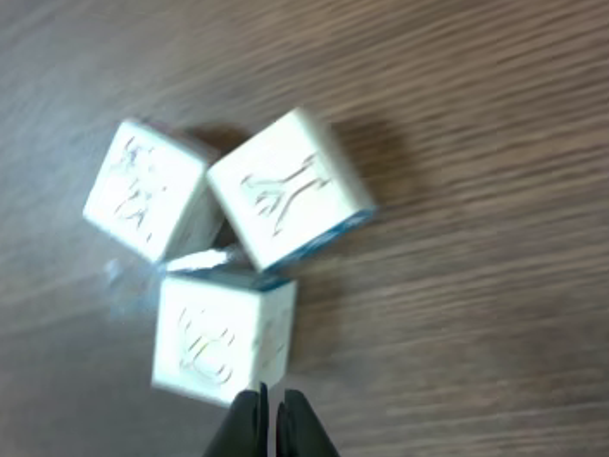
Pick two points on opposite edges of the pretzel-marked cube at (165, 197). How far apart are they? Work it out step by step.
Physical size: about 3.8 cm
Opposite edges: (100, 169), (220, 221)
Size in the image = sqrt((220 - 100)^2 + (221 - 169)^2) = 131 px
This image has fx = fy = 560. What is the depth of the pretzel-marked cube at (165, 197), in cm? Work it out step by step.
Distance = focal length * physical size / size in the image = 560 * 3.8 / 131 = 16.2 cm
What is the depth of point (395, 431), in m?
0.160
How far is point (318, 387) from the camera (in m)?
0.168
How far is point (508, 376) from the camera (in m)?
0.149
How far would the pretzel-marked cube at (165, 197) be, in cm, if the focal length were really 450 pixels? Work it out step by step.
Distance = focal length * physical size / size in the image = 450 * 3.8 / 131 = 13.1 cm
